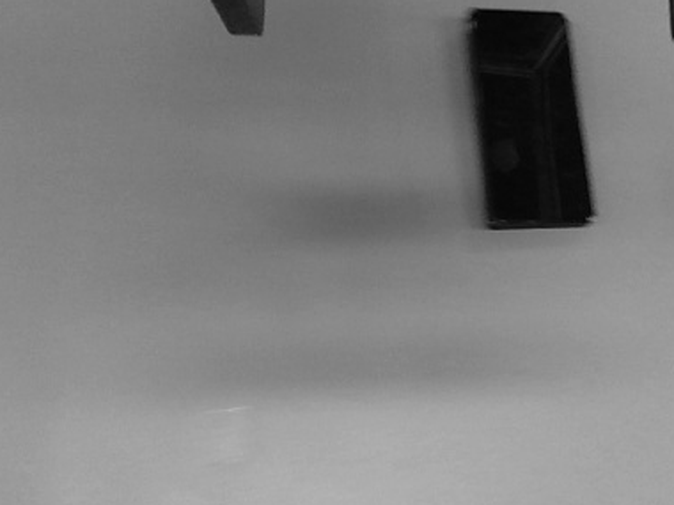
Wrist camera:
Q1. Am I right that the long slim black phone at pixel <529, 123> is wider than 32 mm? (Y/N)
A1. Y

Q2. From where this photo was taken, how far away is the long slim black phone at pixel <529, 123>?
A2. 456 mm

